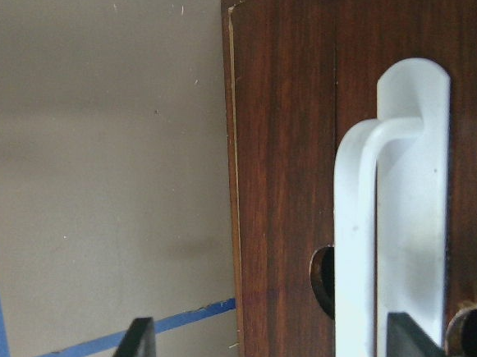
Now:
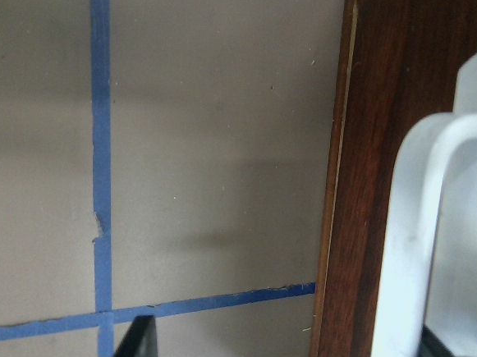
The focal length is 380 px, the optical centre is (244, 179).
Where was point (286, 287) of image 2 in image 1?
[205, 307]
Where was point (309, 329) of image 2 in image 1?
[235, 345]
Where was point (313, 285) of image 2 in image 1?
[232, 300]
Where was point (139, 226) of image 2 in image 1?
[29, 272]
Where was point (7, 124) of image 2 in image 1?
out of view
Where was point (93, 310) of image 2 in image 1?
out of view
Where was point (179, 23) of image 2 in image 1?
[41, 58]
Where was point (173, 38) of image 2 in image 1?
[37, 74]
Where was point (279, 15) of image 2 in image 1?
[152, 38]
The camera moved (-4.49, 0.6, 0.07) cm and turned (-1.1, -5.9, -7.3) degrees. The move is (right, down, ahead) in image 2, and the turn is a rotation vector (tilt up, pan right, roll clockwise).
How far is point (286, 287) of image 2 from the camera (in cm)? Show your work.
Same point in image 1: (205, 307)
Lens distortion: small
With the camera's turn undone = (205, 307) rotated by (1.1, 5.9, 7.3) degrees = (229, 295)
Shift in x = 229 - 286 = -57 px
Pixels from centre = 229 - 244 = -15 px
Depth = (focal length * move right - pixels from centre * move ahead) / shift = (380 * (-4.49) - (-15) * 0.07) / (-57) = (-1706.2 - (-1.05)) / (-57) = -1705.15 / (-57) = 29.9 cm
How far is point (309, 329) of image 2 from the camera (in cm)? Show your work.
Same point in image 1: (235, 345)
Lens distortion: small
With the camera's turn undone = (235, 345) rotated by (1.1, 5.9, 7.3) degrees = (254, 336)
Shift in x = 254 - 309 = -55 px
Pixels from centre = 254 - 244 = 10 px
Depth = (focal length * move right - pixels from centre * move ahead) / shift = (380 * (-4.49) - 10 * 0.07) / (-55) = (-1706.2 - 0.7) / (-55) = -1706.9 / (-55) = 31.0 cm
